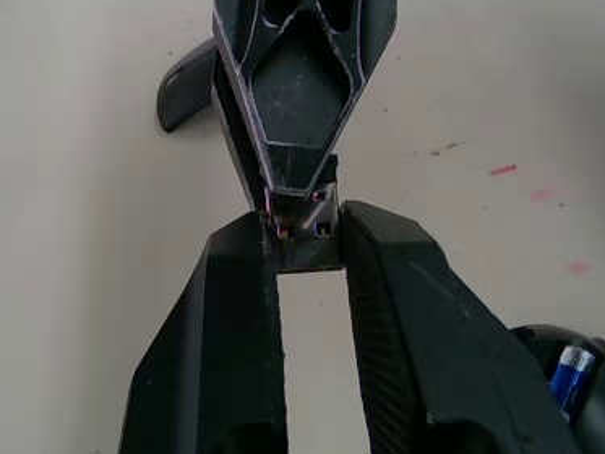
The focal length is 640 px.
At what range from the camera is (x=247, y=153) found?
0.102m

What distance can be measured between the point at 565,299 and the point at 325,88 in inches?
7.14

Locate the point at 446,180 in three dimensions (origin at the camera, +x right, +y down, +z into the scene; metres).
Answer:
(0.064, -0.021, 0.288)

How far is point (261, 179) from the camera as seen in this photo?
97 millimetres

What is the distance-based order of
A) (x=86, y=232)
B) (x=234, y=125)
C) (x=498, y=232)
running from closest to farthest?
1. (x=234, y=125)
2. (x=498, y=232)
3. (x=86, y=232)

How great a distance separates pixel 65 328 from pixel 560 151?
0.245 metres

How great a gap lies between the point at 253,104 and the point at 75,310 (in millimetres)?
256

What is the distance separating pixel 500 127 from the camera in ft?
0.964

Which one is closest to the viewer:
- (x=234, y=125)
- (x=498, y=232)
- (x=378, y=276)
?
(x=378, y=276)

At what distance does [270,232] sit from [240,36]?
3.1 cm

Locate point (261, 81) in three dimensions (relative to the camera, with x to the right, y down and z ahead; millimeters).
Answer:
(-6, -22, 96)

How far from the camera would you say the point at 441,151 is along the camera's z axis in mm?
298

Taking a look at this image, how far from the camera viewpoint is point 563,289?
248mm

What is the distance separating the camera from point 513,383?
6.6 cm

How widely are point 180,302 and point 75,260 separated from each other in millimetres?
283

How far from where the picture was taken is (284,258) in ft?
0.312

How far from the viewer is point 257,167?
9.9 centimetres

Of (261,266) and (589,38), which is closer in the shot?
(261,266)

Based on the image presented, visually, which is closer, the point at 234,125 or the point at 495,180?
the point at 234,125

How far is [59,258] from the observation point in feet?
1.124

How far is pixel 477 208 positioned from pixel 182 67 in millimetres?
184

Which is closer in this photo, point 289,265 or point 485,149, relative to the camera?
point 289,265

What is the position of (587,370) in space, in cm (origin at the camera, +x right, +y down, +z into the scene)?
(8.7, 4.3, 20.6)
